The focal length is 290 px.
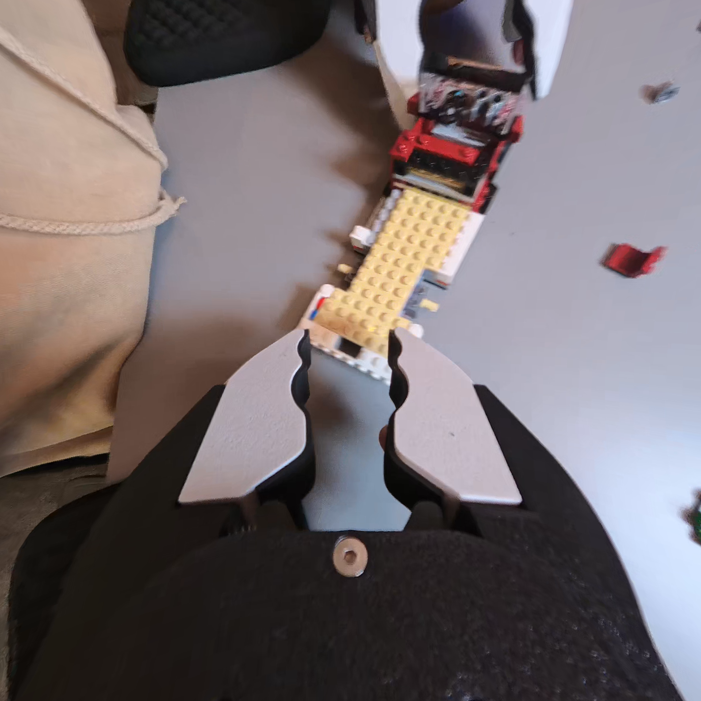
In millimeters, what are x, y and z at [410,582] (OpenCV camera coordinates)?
(10, 37, 46)

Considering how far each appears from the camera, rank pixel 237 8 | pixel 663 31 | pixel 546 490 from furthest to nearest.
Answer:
pixel 237 8
pixel 663 31
pixel 546 490

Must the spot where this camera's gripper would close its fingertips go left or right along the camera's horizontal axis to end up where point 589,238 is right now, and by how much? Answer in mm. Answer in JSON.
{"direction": "right", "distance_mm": 139}

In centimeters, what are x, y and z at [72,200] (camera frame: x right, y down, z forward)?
(-16.4, -8.8, 17.4)

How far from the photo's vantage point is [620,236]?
0.168 m

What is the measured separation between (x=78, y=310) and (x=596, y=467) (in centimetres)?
30.2

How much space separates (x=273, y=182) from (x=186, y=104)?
122 millimetres

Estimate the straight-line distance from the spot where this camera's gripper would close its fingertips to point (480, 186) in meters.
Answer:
0.108

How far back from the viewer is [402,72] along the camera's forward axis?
0.167m

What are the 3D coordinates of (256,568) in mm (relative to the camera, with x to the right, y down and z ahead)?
(-15, 36, 48)

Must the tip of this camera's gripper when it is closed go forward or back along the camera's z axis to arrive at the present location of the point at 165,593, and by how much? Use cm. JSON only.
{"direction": "back", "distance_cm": 9.9}

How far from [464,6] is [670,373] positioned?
0.287m

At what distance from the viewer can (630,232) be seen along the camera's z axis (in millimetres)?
168

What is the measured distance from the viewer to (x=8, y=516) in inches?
40.27

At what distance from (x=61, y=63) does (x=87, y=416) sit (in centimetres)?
23.7

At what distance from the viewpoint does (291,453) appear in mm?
71

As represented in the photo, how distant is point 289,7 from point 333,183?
151 millimetres

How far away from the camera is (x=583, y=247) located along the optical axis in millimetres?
171

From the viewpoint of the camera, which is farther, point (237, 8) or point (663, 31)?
point (237, 8)

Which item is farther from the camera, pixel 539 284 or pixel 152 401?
pixel 152 401

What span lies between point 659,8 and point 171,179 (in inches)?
14.10

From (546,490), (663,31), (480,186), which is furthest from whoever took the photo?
(663,31)

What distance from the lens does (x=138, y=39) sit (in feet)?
0.809

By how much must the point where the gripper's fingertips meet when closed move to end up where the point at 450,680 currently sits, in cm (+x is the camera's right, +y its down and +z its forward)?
(1.3, 5.1, -10.6)

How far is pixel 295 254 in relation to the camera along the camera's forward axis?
0.669ft

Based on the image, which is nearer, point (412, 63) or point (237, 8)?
point (412, 63)

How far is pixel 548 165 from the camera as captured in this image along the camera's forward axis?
7.25 inches
